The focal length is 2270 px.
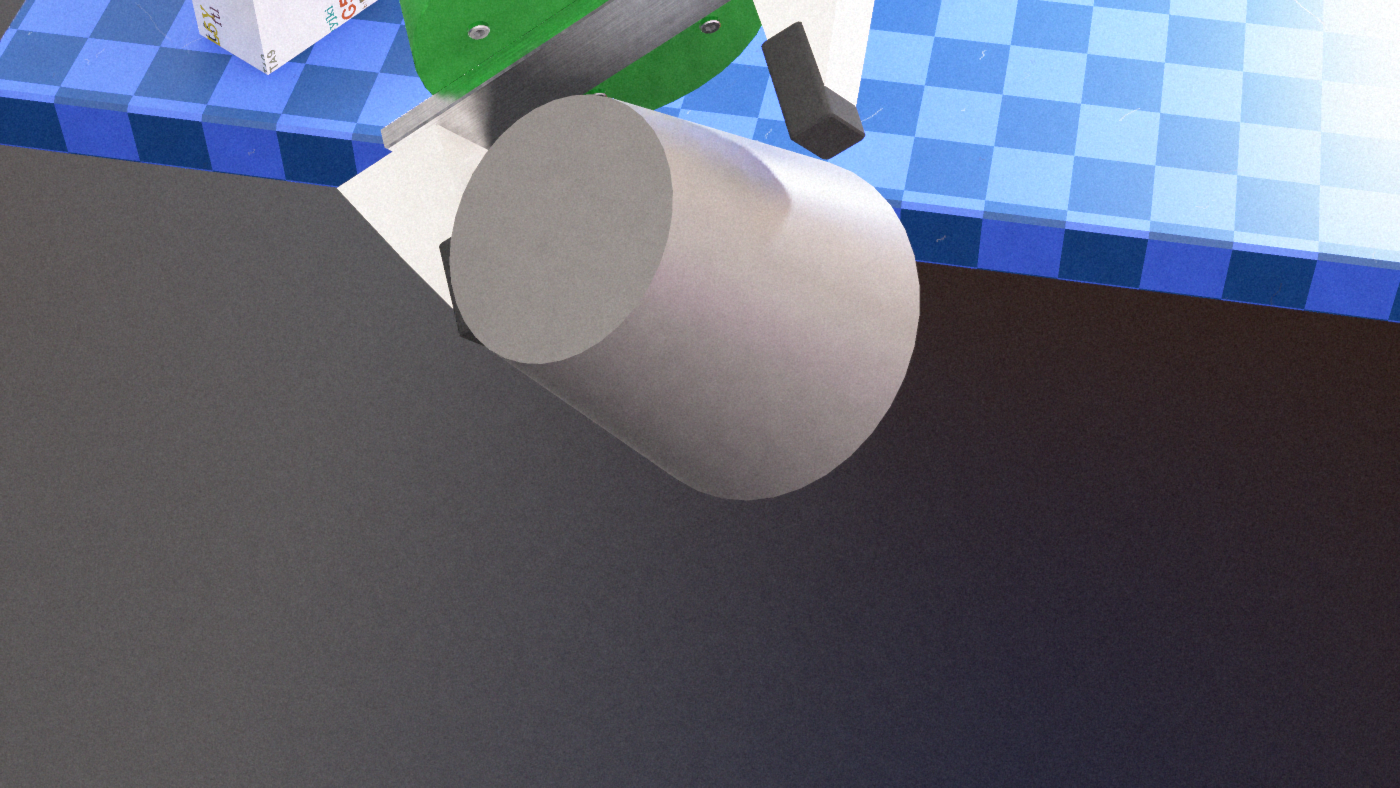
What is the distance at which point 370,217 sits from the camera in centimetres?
53.0

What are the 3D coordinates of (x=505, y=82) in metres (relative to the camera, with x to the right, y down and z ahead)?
(-0.044, -0.071, 0.516)

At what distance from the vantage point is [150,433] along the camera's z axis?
1934mm

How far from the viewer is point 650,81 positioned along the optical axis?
540mm

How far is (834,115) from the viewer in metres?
0.464

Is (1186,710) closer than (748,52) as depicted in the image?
No

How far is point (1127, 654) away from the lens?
5.802 ft

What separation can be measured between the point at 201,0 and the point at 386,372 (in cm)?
110.6

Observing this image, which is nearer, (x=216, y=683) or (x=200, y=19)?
(x=200, y=19)

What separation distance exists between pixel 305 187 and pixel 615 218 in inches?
68.27

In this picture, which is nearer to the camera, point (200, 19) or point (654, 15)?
point (654, 15)

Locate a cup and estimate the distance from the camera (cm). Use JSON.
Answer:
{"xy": [689, 290], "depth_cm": 44.5}

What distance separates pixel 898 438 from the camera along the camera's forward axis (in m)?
1.920

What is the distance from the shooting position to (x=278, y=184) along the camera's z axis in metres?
2.140

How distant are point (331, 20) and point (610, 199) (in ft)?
1.572

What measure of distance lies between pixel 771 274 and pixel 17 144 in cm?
53.0

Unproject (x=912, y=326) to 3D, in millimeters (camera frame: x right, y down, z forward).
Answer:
(46, -15, 492)

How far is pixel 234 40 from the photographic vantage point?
34.84 inches
